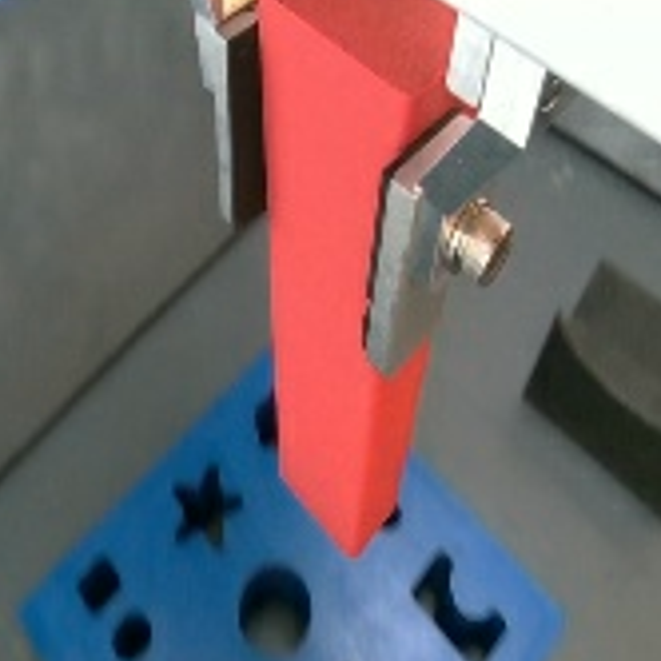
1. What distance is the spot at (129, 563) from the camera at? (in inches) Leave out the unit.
14.2
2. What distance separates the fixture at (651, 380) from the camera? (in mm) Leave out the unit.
499
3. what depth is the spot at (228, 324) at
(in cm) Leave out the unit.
50.9
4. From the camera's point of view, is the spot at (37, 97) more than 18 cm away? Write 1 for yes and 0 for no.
1
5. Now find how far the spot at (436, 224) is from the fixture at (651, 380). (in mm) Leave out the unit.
447
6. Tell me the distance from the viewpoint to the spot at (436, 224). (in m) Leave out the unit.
0.117
